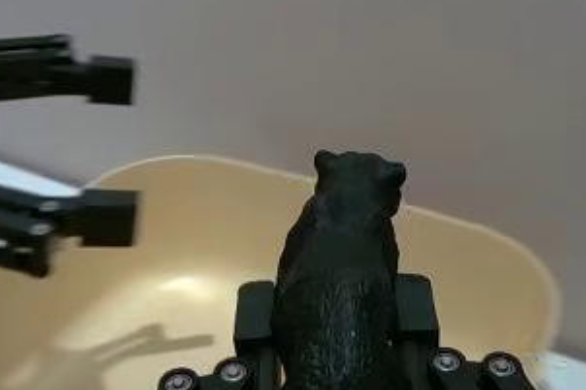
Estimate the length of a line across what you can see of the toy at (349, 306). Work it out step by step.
Physical size: about 2.6 cm
Edge pixels: (274, 307), (396, 306)
Apparent size = sqrt((396 - 274)^2 + (307 - 306)^2) = 122 px
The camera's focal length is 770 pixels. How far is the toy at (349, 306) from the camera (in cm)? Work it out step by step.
Distance = focal length * physical size / apparent size = 770 * 2.6 / 122 = 16.4 cm
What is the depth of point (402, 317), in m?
0.161
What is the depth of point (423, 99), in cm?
37.7
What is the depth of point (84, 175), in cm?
55.5
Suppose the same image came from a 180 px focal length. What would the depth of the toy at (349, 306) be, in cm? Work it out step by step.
Distance = focal length * physical size / apparent size = 180 * 2.6 / 122 = 3.8 cm
